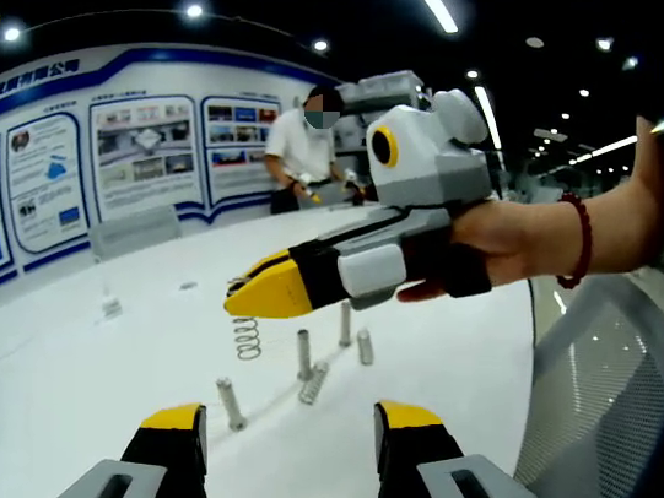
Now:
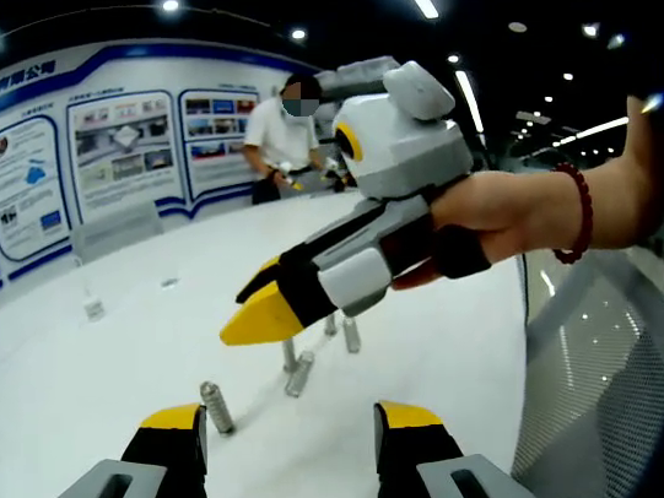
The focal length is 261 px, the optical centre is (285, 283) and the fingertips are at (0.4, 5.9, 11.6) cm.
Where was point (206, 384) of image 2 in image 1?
[222, 377]
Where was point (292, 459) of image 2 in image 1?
[301, 461]
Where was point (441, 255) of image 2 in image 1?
[449, 272]
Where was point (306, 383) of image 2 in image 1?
[319, 391]
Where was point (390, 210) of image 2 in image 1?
[415, 216]
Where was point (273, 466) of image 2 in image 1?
[281, 467]
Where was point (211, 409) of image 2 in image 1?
[222, 404]
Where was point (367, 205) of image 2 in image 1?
[389, 213]
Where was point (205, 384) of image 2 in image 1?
[221, 377]
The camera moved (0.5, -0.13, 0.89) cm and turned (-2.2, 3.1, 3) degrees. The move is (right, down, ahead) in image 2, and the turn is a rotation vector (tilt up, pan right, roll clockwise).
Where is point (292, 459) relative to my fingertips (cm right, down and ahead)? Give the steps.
In image 1: (301, 461)
Lens distortion: too large to triangulate
Depth by eye ≈ 16.6 cm
Right of the camera ≈ 0.6 cm
Down from the camera ≈ 13.4 cm
Offset = (right, down, depth) - fingertips = (0.6, 13.4, 16.6) - (0.4, 5.9, 11.6) = (0.2, 7.5, 5.0) cm
If I closed now, would that point be between the fingertips? no
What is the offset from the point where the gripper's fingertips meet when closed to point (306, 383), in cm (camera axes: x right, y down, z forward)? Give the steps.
In image 1: (319, 391)
Lens distortion: small
With the camera's turn undone = (319, 391) rotated by (2.2, -3.1, -3) degrees = (310, 377)
Shift in y = 377 - 383 = -6 px, too small to triangulate
Depth by eye ≈ 24.0 cm
Right of the camera ≈ 2.0 cm
Down from the camera ≈ 9.8 cm
Offset = (right, down, depth) - fingertips = (2.0, 9.8, 24.0) - (0.4, 5.9, 11.6) = (1.6, 3.9, 12.4) cm
If I closed now, would that point be between the fingertips? no
